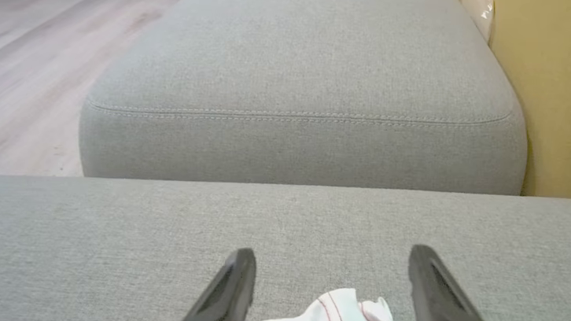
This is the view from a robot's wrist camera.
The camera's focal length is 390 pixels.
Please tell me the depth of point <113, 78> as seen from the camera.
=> 52.1 centimetres.
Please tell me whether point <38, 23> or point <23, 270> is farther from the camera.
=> Point <38, 23>.
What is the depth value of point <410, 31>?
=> 57.8 centimetres.
